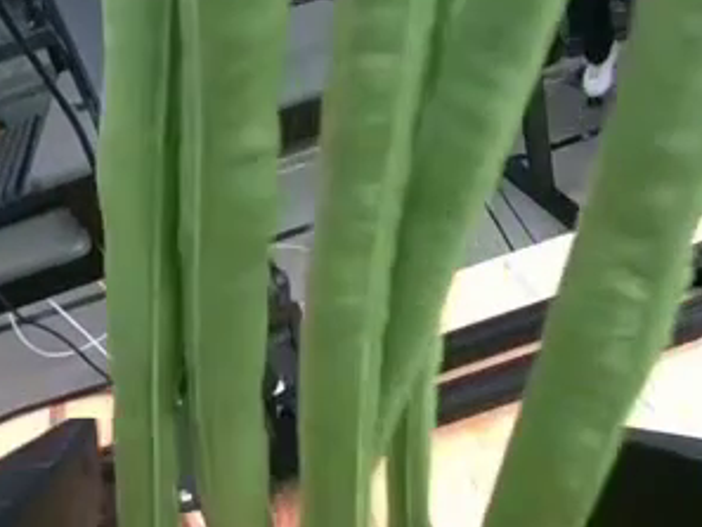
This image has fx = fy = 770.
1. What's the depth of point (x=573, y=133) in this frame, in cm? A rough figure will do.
approximately 313 cm
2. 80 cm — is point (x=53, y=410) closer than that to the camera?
yes
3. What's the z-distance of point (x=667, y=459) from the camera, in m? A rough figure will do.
approximately 0.10 m
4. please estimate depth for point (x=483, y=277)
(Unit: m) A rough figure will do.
approximately 0.65 m
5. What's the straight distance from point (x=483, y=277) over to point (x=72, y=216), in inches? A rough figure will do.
approximately 19 in
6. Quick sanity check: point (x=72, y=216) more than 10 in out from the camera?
yes
